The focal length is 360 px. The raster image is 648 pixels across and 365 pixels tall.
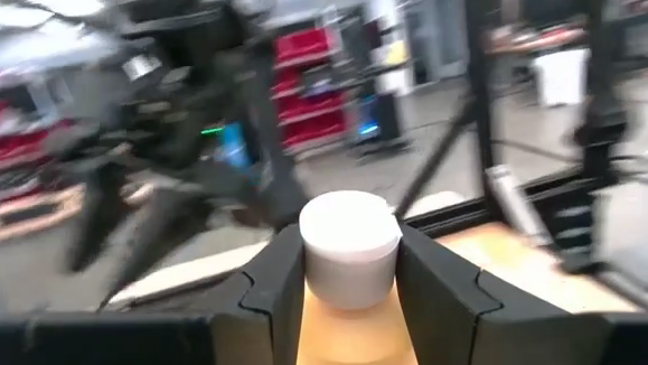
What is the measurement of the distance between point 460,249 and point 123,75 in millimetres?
569

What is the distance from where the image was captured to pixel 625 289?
46.3 cm

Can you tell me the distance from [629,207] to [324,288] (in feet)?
8.849

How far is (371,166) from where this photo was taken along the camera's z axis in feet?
12.900

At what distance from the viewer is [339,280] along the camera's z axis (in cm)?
9.0

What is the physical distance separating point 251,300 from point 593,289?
1.842 ft

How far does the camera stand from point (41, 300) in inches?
100.79

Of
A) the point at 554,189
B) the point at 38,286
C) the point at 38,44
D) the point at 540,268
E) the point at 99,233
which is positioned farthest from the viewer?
the point at 38,44

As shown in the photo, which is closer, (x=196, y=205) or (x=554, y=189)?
(x=196, y=205)

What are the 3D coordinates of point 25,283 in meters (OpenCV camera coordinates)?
(-2.441, 0.827, 2.883)

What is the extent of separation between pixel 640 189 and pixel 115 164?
9.636ft

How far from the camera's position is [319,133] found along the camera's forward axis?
450.6 centimetres

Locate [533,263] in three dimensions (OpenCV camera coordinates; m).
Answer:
(0.315, 0.122, 0.548)

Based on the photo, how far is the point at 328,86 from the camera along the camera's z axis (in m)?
4.318

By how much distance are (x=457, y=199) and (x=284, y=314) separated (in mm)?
765

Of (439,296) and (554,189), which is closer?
(439,296)

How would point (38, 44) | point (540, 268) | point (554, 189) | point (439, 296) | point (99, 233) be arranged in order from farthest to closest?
point (38, 44) → point (554, 189) → point (540, 268) → point (99, 233) → point (439, 296)

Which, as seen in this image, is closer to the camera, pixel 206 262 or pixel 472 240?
pixel 472 240

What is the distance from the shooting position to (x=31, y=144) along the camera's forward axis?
3.876 m

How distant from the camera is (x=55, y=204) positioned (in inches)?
71.48

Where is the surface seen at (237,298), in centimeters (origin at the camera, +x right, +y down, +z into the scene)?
(-1.5, 2.0, 6.4)

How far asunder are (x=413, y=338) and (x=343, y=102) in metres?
4.464

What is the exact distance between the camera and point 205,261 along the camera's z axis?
77.3 centimetres
